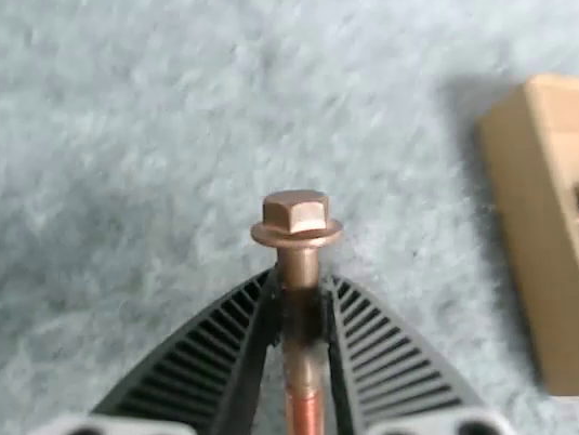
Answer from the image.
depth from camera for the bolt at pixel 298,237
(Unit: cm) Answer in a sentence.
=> It's about 11.5 centimeters away.
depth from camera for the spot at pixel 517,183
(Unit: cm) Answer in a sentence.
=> It's about 23.8 centimeters away.
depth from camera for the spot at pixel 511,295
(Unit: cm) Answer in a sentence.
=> It's about 24.5 centimeters away.
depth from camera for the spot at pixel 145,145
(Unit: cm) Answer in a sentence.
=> It's about 19.9 centimeters away.
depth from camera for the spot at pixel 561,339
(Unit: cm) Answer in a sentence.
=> It's about 21.7 centimeters away.
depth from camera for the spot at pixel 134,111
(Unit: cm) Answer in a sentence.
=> It's about 20.2 centimeters away.
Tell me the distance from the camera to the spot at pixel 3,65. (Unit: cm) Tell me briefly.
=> 18.7 centimeters from the camera.
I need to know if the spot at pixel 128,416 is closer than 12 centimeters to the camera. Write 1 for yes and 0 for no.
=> 1
